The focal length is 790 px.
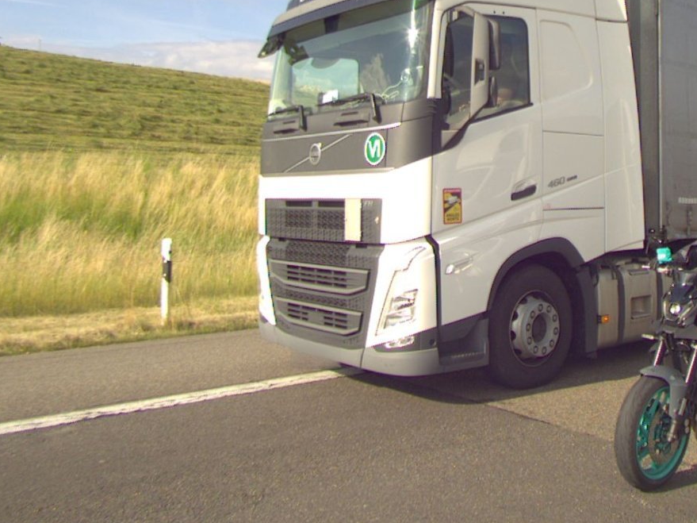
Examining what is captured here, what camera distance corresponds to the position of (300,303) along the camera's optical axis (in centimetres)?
684

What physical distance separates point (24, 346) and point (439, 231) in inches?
196

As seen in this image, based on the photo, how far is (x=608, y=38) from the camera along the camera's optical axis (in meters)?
6.53

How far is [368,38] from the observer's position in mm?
7639

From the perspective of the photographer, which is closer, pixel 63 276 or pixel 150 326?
pixel 150 326

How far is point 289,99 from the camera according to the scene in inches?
289

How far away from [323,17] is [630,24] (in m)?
2.71

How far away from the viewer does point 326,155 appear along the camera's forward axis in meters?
6.48

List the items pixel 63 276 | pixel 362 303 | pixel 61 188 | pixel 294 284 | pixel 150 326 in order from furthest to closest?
pixel 61 188, pixel 63 276, pixel 150 326, pixel 294 284, pixel 362 303

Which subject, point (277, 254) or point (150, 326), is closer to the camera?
point (277, 254)

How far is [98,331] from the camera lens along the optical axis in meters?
9.03

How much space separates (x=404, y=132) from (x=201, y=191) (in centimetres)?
2008

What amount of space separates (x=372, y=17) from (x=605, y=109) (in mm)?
2123

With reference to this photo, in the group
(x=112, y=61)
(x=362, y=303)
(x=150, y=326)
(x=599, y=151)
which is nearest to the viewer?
(x=362, y=303)

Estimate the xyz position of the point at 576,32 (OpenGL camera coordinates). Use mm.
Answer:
(1901, 1829, -6297)

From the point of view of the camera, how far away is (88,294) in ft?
39.7

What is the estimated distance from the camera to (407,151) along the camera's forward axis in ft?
18.3

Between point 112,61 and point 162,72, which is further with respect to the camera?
point 112,61

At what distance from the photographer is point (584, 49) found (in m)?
6.34

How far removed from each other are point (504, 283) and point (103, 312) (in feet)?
23.5

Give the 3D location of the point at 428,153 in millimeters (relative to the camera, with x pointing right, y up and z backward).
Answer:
(569, 730, -5492)

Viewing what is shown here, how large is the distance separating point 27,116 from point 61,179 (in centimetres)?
1743

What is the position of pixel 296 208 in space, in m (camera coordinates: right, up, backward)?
(-0.43, 0.45, -6.86)
